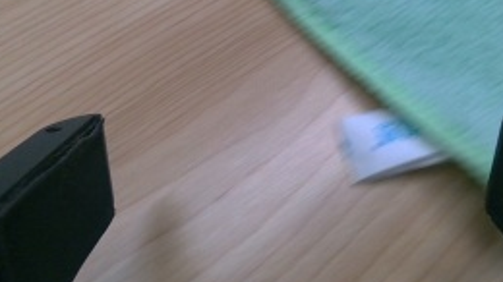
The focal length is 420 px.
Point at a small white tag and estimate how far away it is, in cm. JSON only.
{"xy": [387, 151], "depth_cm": 12.3}
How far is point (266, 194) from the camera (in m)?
0.119
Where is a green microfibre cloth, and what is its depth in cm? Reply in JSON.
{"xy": [494, 12], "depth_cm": 14.3}
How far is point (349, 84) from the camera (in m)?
0.133
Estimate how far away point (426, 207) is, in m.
0.117
